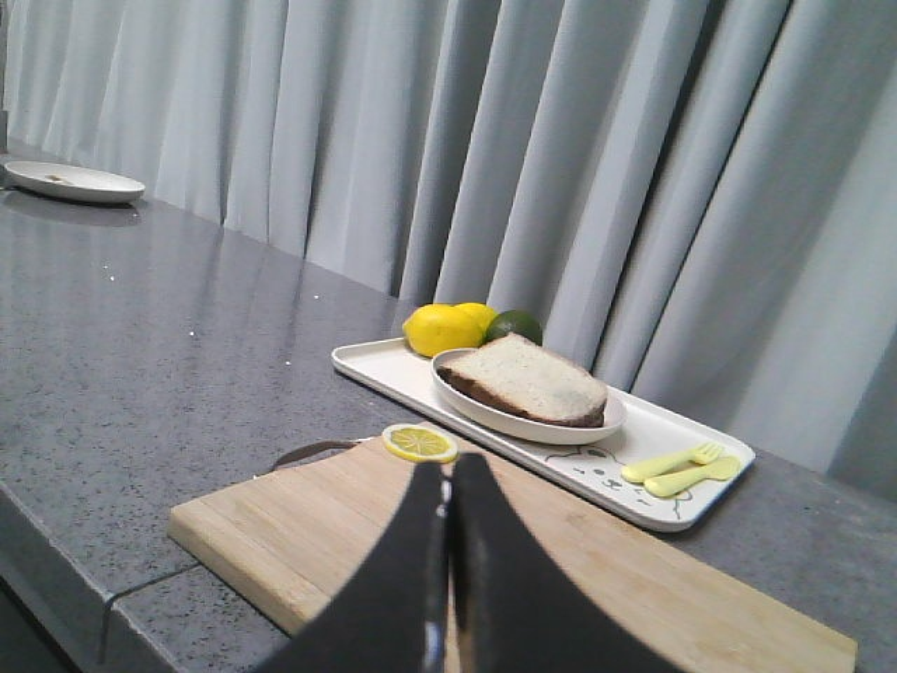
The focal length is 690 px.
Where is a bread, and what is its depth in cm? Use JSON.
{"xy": [522, 379], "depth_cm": 63.7}
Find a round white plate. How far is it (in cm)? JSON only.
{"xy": [515, 426], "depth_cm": 58.8}
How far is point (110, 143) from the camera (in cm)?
151.4
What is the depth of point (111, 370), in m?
0.572
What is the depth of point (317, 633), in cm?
6.7
